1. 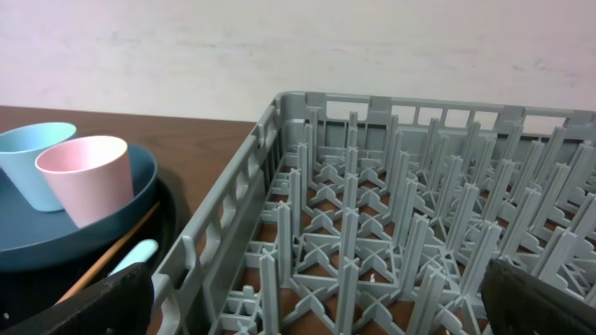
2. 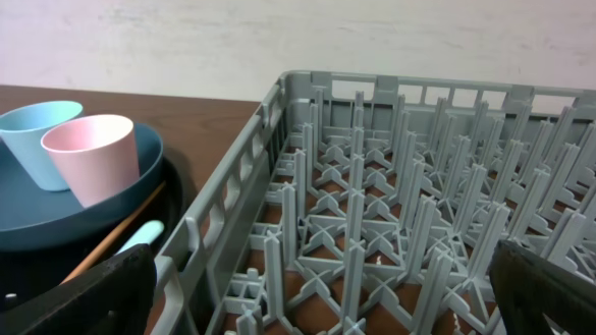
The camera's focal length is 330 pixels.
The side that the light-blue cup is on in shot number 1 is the left.
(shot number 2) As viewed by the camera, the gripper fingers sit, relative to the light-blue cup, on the right.
